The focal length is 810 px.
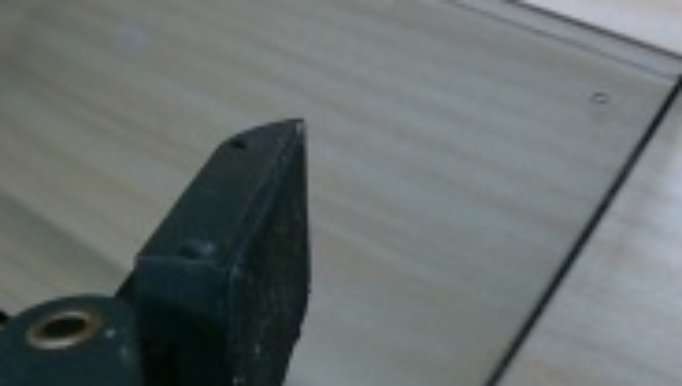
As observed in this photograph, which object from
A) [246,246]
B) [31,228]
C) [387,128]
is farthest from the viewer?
[31,228]

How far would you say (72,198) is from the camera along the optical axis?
0.683 ft

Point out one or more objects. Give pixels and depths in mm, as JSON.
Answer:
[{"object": "lid", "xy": [209, 83], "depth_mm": 211}]

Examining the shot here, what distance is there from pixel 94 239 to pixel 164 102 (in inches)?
1.52

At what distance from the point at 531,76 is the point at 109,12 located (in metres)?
0.124

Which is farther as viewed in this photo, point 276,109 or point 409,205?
point 276,109

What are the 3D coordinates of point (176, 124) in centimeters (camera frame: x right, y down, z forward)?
(-4.1, -1.8, 20.8)

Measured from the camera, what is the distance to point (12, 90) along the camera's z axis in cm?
23.2

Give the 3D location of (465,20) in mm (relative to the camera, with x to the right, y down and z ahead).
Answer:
(31, -42, 193)

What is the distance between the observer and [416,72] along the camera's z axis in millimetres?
192

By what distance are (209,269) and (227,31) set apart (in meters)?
0.155

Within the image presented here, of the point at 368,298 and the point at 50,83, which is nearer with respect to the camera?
the point at 368,298

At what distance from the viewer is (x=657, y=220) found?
157 millimetres

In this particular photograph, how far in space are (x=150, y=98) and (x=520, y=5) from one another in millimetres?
98

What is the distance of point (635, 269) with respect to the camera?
15.5cm

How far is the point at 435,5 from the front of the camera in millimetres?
198

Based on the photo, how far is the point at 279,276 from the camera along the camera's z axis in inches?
3.33

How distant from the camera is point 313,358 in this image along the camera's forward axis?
0.170 metres
